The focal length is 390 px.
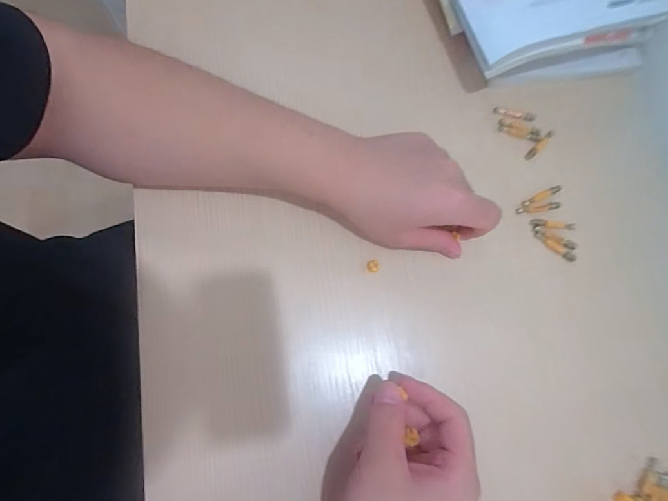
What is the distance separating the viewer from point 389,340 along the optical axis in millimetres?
349

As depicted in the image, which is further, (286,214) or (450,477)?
(286,214)

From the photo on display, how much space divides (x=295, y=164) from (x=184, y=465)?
0.250m

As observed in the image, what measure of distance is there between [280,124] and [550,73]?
279 mm

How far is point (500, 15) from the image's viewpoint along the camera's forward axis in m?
0.334

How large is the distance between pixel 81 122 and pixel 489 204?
315 mm

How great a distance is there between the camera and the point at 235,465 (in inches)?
12.06

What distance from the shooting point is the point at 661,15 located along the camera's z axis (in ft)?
1.126

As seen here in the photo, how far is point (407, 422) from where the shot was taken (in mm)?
286

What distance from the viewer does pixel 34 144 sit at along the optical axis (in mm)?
298

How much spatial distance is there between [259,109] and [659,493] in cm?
42.6

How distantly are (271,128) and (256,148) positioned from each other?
2.2 centimetres

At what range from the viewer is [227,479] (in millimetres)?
302

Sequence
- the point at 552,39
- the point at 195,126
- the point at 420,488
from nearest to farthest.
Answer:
the point at 420,488 < the point at 195,126 < the point at 552,39

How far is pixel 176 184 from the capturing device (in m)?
0.332

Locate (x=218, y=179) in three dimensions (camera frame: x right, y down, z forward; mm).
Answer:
(-96, -60, 325)

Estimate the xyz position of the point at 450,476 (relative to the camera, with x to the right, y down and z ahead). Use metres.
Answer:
(0.070, 0.136, 0.234)

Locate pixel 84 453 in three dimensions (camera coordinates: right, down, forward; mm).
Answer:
(-236, 191, 367)

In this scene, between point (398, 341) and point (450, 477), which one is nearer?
point (450, 477)

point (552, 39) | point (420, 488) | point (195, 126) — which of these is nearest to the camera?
point (420, 488)

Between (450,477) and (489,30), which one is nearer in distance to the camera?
(450,477)

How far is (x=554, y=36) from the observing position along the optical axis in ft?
1.066
